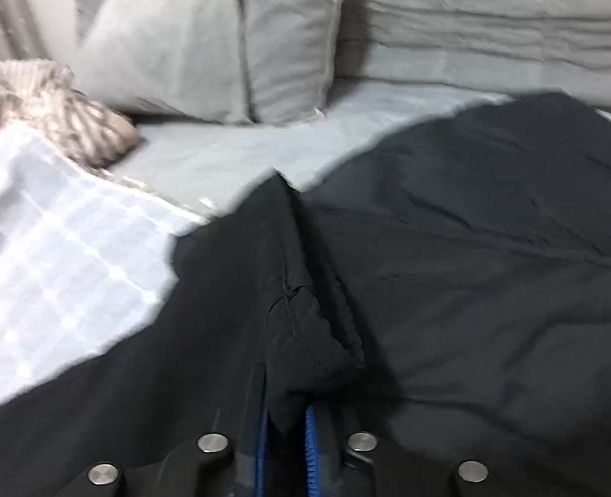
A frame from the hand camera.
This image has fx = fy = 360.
(1) What distance separates the surface at (292, 407) from the camera?
a: 29 cm b: 10 cm c: 17 cm
Solution: b
(2) The surface at (42, 311) is how far from the camera?
a: 32 cm b: 68 cm
Solution: a
(3) From the camera, how far is the grey pillow at (216, 17)?
a: 28 cm b: 46 cm
Solution: b
(4) How far away does the surface at (81, 313) sit from the point where this was shot?
a: 14 cm b: 3 cm c: 31 cm d: 7 cm
Solution: c
(5) Is the surface at (154, 83) in excess of 30 cm from the lens?
a: Yes b: No
Solution: a
(6) Does the camera see the surface at (60, 41) at a greater distance than the surface at (358, 72)?
a: No b: Yes
Solution: b
